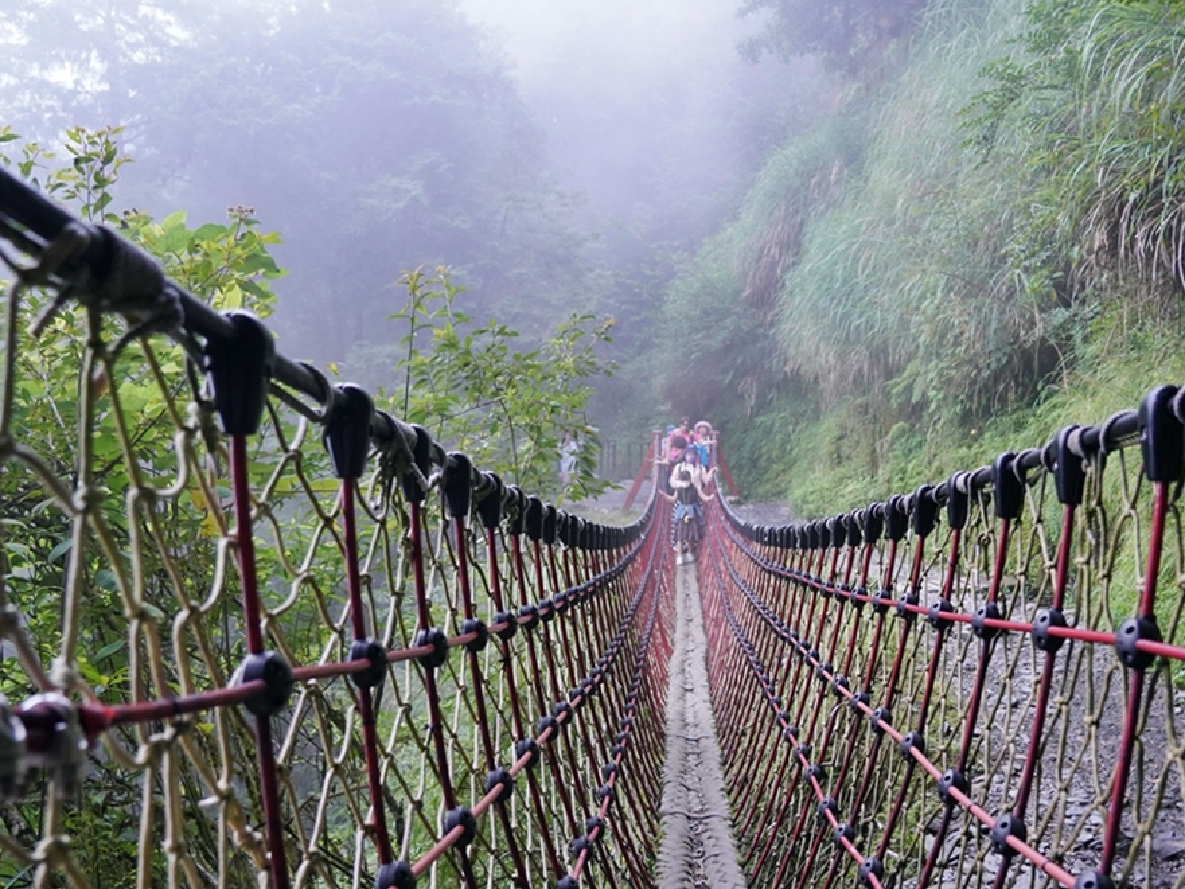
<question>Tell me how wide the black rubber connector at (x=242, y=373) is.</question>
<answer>My estimate is 5.7 centimeters.</answer>
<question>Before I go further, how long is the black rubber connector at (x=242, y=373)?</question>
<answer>Estimated 11.5 centimeters.</answer>
